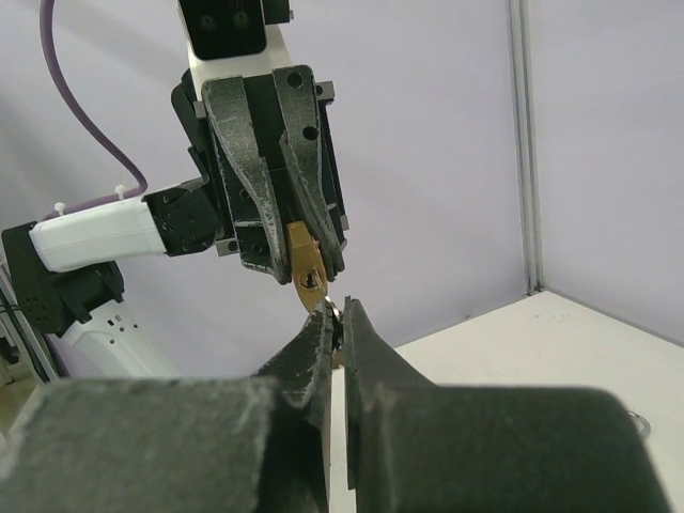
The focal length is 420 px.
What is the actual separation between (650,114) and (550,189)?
10.02 inches

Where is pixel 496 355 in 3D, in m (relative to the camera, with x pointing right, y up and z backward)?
(0.281, -0.176, -0.762)

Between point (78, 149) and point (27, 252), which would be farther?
point (78, 149)

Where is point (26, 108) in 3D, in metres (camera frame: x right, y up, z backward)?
(-0.481, 0.229, -0.623)

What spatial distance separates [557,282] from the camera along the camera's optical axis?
3.124ft

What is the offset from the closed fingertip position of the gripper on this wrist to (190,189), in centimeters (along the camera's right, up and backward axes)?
(-12.2, 7.4, -18.7)

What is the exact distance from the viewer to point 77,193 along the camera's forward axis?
2.208 ft

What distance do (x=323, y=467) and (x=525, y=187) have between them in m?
0.982

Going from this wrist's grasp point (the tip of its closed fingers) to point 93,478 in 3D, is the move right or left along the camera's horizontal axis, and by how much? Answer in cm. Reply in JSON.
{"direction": "left", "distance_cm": 1.7}

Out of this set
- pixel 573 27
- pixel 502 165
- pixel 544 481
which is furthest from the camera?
pixel 502 165

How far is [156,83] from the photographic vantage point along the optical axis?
66.9 cm

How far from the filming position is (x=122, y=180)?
2.259 ft

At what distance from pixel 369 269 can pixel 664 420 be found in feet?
1.749

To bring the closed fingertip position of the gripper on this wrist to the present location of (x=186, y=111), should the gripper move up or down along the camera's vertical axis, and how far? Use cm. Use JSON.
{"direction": "up", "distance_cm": 13.0}

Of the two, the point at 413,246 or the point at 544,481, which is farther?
the point at 413,246

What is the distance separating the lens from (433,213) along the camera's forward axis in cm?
88.7

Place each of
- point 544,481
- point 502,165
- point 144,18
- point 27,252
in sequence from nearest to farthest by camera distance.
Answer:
point 544,481 → point 27,252 → point 144,18 → point 502,165

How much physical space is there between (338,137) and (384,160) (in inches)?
4.13

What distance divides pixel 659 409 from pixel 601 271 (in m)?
0.323

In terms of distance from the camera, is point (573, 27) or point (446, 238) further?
point (446, 238)

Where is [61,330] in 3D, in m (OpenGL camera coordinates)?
(-0.310, -0.078, -0.453)

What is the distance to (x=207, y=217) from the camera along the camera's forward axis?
332 millimetres

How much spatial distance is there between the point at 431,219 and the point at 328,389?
2.776 feet

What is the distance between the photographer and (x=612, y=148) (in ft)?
2.380

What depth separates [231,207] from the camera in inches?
8.98

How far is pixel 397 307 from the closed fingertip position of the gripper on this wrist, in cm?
78.7

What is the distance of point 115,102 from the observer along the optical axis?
2.157 ft
